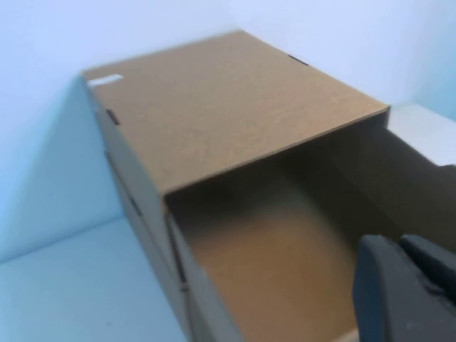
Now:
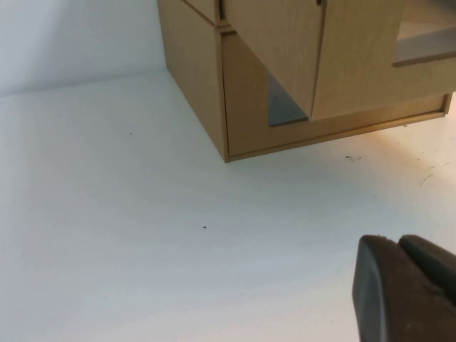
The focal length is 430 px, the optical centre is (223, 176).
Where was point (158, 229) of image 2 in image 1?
out of view
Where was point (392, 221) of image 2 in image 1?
out of view
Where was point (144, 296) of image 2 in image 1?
out of view
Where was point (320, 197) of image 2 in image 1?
out of view
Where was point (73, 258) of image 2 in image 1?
out of view
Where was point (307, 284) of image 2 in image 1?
out of view
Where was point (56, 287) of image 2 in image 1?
out of view
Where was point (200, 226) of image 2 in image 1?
out of view
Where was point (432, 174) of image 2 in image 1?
out of view
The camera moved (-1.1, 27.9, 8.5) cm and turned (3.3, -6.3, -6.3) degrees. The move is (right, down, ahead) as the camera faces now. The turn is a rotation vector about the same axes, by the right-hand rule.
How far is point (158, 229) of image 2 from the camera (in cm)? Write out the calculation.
Match in image 1: out of view, so can't triangulate
Depth ≈ 36.6 cm
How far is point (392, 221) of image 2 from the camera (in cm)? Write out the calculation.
Match in image 1: out of view, so can't triangulate
Depth ≈ 36.1 cm
